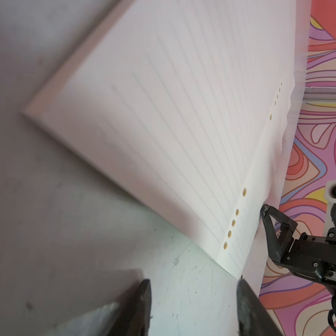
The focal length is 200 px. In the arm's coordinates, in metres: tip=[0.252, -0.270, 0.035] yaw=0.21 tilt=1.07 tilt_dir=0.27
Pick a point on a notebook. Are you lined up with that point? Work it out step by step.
Notebook: pixel (167, 122)
Spot straight below the gripper: (159, 273)
Gap right in the picture ≈ 0.008 m
Gap up in the picture ≈ 0.070 m
Picture right, in the arm's axes = (cos(yaw), sin(yaw)) = (cos(0.21), sin(0.21)) = (0.978, 0.208)
Picture up, in the arm's axes = (-sin(yaw), cos(yaw)) = (-0.208, 0.978)
Move = gap right * picture right + gap up * picture up = 0.008 * (0.978, 0.208) + 0.070 * (-0.208, 0.978) = (-0.007, 0.070) m
New position = tip + move = (0.252, -0.270) + (-0.007, 0.070) = (0.245, -0.200) m
Distance to move = sqrt((-0.007)^2 + 0.070^2) = 0.070 m
Lined up (within 0.02 m)? 0.070 >= 0.02, so no
